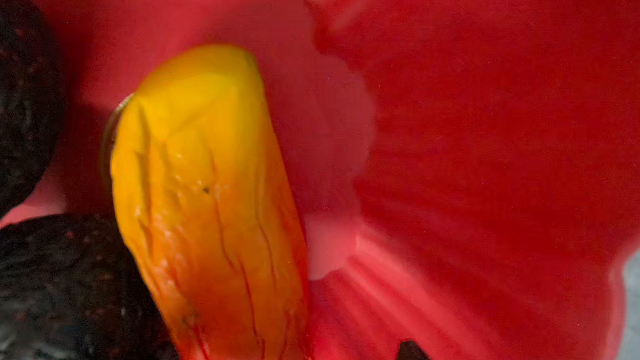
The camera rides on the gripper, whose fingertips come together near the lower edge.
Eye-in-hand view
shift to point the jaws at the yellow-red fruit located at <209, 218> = 1.9 cm left; 4.6 cm up.
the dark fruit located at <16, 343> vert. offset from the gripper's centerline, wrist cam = 2.7 cm up.
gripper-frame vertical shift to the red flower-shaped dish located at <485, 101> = 6.6 cm up.
